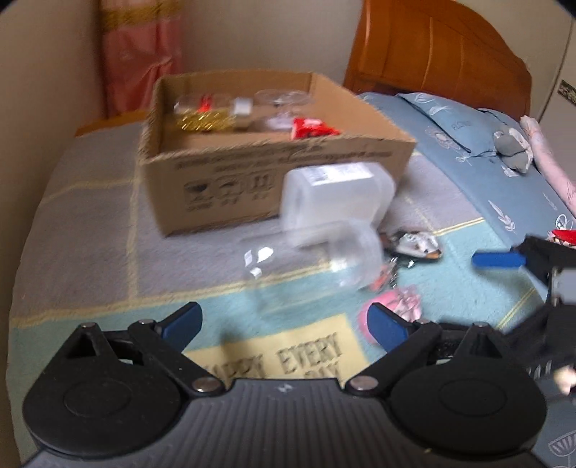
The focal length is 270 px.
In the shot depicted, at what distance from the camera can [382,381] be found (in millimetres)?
59

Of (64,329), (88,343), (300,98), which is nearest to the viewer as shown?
(88,343)

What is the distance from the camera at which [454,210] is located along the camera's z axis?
307 mm

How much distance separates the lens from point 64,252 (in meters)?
0.178

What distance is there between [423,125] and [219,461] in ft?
3.433

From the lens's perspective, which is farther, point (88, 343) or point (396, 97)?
point (396, 97)

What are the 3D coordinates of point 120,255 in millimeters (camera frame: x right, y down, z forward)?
(-136, 12, 191)

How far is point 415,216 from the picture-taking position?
0.928 ft

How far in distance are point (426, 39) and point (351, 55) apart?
38.9 centimetres

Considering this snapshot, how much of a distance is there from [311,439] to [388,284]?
191 millimetres

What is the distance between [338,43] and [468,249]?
109.2 centimetres

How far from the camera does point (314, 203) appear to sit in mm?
185

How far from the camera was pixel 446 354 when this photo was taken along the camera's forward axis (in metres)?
0.081

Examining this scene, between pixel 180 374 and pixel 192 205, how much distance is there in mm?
153

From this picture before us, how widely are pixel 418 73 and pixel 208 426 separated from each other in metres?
1.330

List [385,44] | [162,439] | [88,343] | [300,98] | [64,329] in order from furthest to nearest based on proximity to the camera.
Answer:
[385,44] > [300,98] > [64,329] > [88,343] > [162,439]

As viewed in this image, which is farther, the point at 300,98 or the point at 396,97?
the point at 396,97

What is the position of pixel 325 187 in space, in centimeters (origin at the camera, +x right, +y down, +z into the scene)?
(2.9, -3.9, 18.7)

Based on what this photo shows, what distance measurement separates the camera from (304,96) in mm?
323

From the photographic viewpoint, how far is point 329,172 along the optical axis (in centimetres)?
19.8

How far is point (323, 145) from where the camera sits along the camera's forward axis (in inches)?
7.82

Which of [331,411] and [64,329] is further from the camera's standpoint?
[64,329]

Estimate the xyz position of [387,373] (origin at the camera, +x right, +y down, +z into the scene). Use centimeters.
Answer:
(2.8, 3.6, 6.3)
